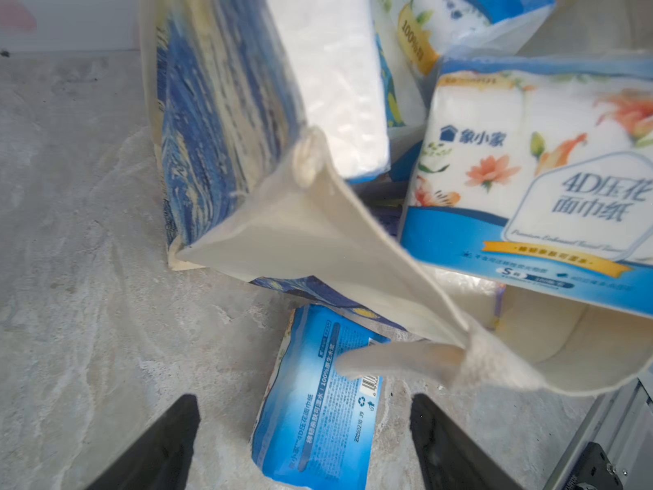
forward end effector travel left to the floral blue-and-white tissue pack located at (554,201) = 4.3 centimetres.
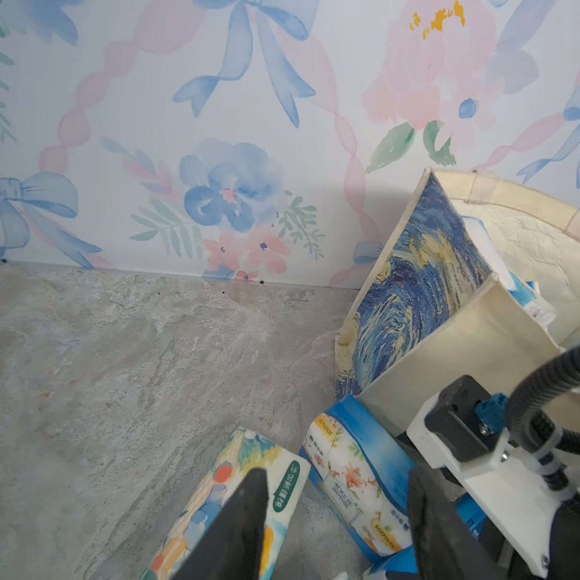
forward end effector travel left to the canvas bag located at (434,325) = 19.2 centimetres.
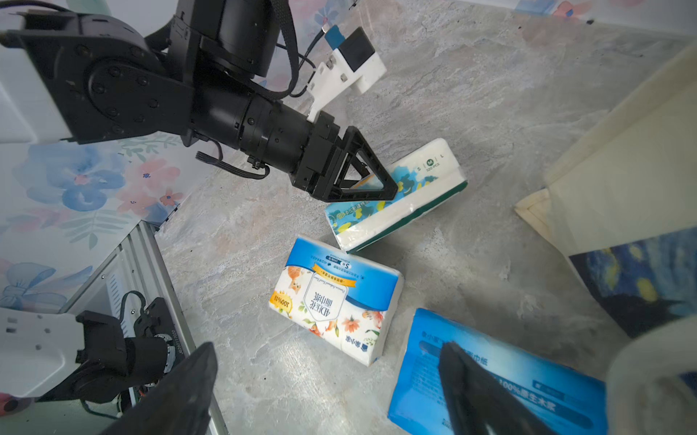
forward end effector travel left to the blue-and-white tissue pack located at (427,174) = 18.2 centimetres.
